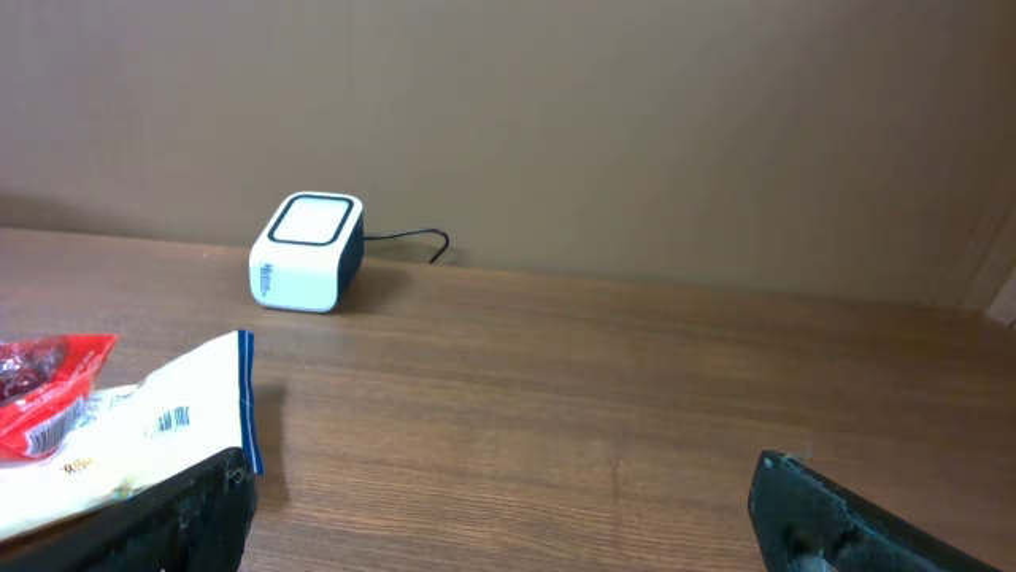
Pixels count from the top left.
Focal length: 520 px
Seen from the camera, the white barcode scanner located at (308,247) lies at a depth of 50.0 centimeters.
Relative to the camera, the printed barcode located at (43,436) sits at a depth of 27.7 centimeters.
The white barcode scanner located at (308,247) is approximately 10.3 centimeters in width.
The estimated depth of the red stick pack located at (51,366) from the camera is 31.4 centimeters.
